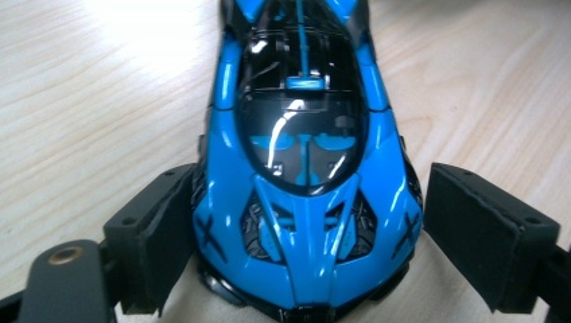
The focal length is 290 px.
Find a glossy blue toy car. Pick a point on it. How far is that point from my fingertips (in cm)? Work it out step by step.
Where the fingertips would meet: pixel (310, 181), depth ~ 11.4 cm
Glossy blue toy car: pixel (307, 198), depth ~ 7.6 cm
Ahead = object depth - fingertip depth = 7.6 - 11.4 = -3.8 cm
Right of the fingertips ~ -0.4 cm
Down from the fingertips ~ 0.2 cm
Total distance = sqrt(ahead**2 + right**2 + down**2) = sqrt((-3.8)**2 + (-0.4)**2 + 0.2**2) = 3.8 cm
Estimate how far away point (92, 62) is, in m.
0.14
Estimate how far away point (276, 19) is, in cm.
9.6
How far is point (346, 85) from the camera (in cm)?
8.6
